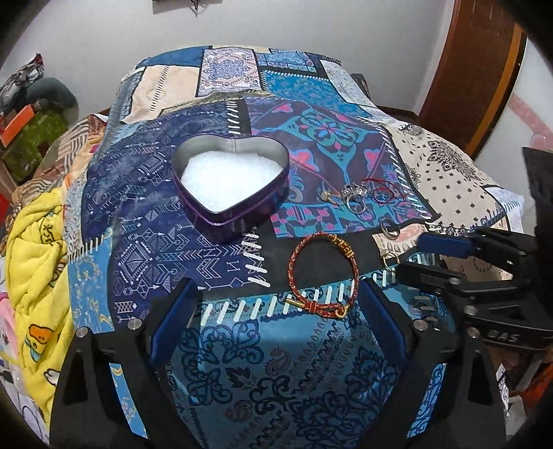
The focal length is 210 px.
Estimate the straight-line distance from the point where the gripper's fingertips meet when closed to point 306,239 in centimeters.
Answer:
4.3

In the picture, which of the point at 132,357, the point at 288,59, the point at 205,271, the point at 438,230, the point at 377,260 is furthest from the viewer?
the point at 288,59

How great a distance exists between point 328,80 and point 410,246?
2.012 ft

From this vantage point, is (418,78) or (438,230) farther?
(418,78)

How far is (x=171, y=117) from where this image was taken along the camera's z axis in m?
0.223

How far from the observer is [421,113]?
5.193 feet

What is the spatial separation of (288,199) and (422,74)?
2.289m

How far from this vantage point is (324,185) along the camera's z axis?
0.679ft

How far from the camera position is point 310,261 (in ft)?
0.501

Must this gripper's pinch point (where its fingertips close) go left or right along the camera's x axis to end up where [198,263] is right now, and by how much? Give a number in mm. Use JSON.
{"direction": "left", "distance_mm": 54}

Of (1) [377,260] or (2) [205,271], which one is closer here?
(2) [205,271]

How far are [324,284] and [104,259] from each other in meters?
0.180

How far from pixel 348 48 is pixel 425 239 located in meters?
1.651

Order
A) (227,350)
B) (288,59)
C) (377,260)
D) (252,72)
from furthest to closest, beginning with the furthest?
1. (288,59)
2. (252,72)
3. (377,260)
4. (227,350)

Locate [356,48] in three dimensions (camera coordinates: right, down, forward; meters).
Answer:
(0.591, -1.304, 1.107)

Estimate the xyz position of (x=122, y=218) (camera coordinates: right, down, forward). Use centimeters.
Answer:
(-13.8, -0.3, 15.4)

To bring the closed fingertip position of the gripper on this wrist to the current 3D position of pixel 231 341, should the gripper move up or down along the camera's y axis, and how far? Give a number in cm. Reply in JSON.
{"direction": "down", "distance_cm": 3.5}

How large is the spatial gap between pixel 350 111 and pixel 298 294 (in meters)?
0.479

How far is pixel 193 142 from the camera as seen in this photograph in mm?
176

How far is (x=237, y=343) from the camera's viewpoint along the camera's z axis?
0.354ft

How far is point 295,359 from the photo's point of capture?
10.7 cm

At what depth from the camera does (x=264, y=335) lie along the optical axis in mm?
114

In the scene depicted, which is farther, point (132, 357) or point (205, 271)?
point (205, 271)

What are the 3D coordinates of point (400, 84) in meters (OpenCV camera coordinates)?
(1.147, -1.287, 1.411)

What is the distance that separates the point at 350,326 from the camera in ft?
0.406

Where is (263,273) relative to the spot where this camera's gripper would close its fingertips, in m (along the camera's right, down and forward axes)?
(-0.009, -0.001, 0.010)

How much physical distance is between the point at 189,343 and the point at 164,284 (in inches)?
1.72
